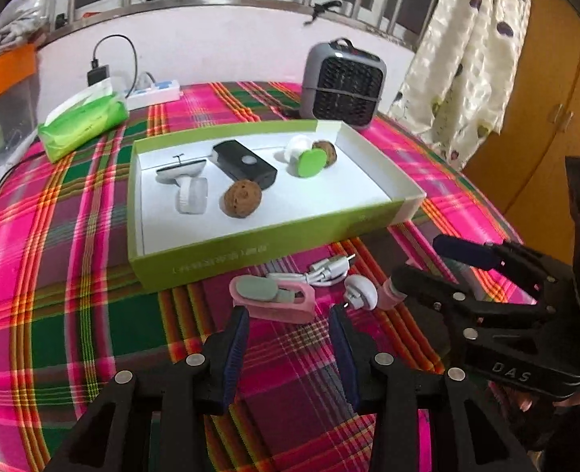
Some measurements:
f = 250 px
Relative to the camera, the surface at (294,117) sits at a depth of 35.5cm.
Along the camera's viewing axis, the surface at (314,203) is 21.6cm out.
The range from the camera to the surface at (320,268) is 16.1cm.
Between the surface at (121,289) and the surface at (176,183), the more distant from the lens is the surface at (176,183).
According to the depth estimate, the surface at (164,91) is 33.4cm from the camera.
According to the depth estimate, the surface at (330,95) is 29.5cm from the camera.
